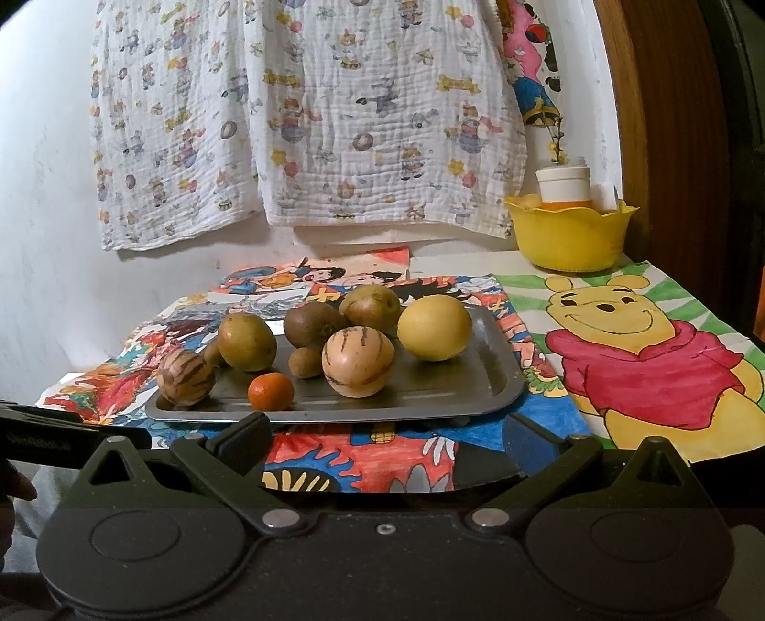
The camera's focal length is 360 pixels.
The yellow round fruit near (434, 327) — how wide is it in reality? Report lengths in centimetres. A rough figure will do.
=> roughly 6 centimetres
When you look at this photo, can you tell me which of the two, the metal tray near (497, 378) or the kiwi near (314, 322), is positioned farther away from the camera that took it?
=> It's the kiwi.
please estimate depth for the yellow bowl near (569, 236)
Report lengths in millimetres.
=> That's 417 millimetres.
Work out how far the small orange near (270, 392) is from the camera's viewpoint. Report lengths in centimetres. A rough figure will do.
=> 24 centimetres from the camera.
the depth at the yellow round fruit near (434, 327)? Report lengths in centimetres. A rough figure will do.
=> 27 centimetres.
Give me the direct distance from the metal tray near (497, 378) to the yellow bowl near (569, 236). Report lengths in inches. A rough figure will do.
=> Best guess: 11 inches.
